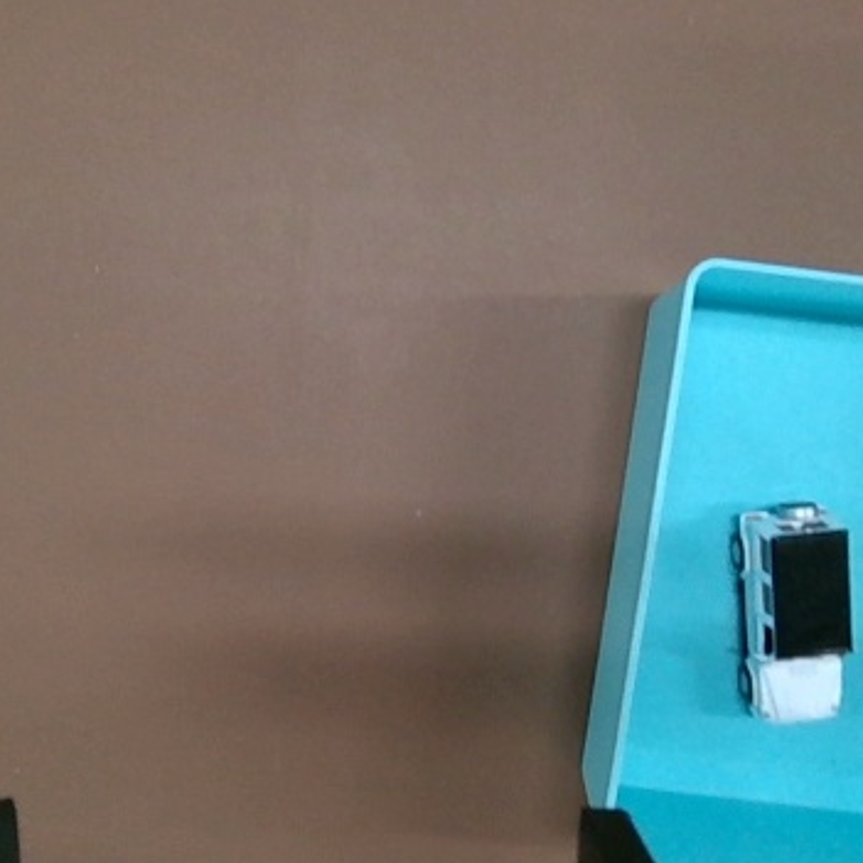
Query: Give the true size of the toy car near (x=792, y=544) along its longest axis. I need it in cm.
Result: around 12.5 cm
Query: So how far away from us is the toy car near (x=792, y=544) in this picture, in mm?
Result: around 519 mm
